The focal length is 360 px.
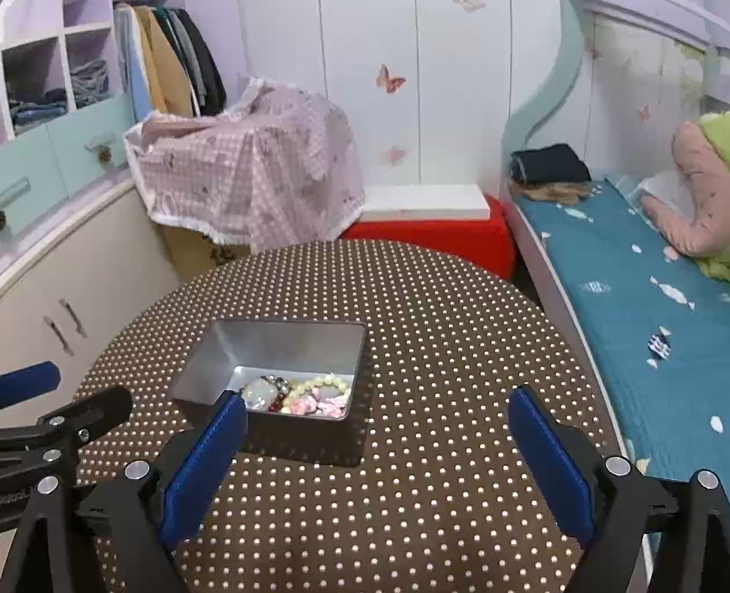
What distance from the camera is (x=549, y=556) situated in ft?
0.57

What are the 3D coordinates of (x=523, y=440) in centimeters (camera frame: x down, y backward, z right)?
(4.5, -9.8, 4.9)

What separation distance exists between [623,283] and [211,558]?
109.5cm

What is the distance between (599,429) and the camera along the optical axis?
24.5cm

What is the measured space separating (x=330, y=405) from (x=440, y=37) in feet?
5.02

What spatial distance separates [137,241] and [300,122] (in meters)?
0.66

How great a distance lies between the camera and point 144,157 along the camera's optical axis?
0.91m

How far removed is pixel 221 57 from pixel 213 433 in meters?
1.70

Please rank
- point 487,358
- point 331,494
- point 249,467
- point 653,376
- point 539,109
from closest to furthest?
1. point 331,494
2. point 249,467
3. point 487,358
4. point 653,376
5. point 539,109

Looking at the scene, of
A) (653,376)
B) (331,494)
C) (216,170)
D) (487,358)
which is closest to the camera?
(331,494)

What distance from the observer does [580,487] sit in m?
0.06

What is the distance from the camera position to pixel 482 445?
0.26 metres

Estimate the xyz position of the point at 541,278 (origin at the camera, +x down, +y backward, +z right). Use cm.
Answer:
(-6.1, -106.5, 57.2)

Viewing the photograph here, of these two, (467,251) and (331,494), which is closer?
(331,494)

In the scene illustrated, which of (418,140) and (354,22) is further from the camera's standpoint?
(418,140)

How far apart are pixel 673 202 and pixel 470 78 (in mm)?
990

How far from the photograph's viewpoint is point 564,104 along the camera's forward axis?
126.0cm

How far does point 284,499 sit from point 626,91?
1.92 m

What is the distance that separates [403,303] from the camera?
1.357 feet

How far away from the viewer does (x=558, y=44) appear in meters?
1.11

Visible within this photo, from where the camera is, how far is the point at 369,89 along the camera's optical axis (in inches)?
54.63

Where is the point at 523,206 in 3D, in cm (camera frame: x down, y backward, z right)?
(-35.9, -129.5, 62.4)
